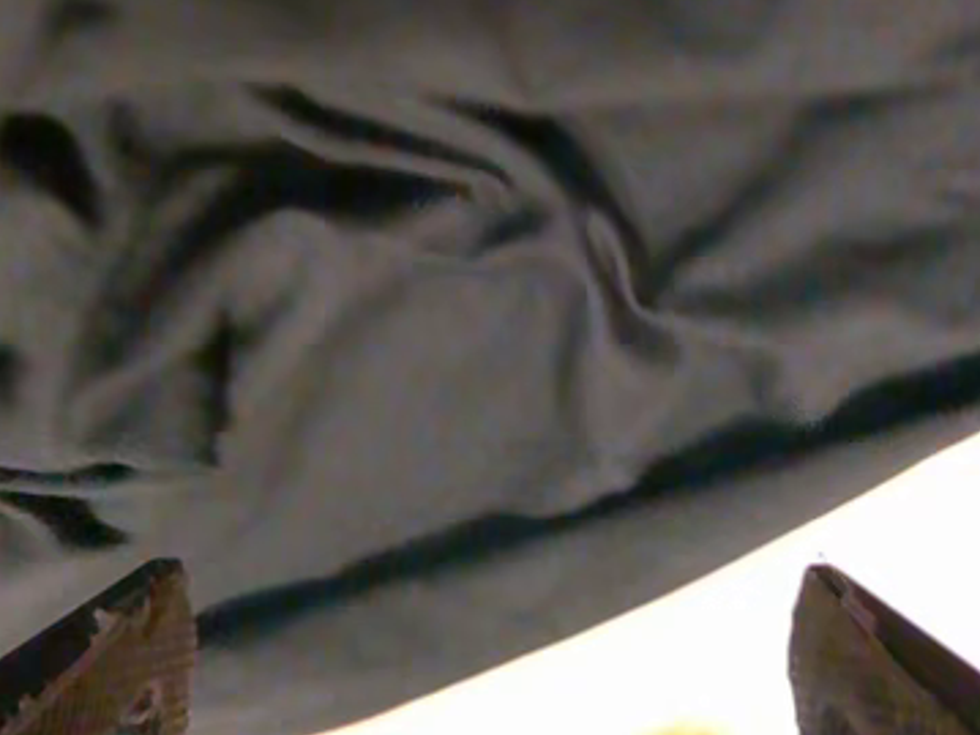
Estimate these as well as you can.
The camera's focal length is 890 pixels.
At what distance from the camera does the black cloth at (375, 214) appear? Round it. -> Approximately 0.20 meters.
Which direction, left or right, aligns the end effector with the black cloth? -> My answer: left.
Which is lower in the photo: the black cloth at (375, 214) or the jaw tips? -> The jaw tips are lower in the photo.
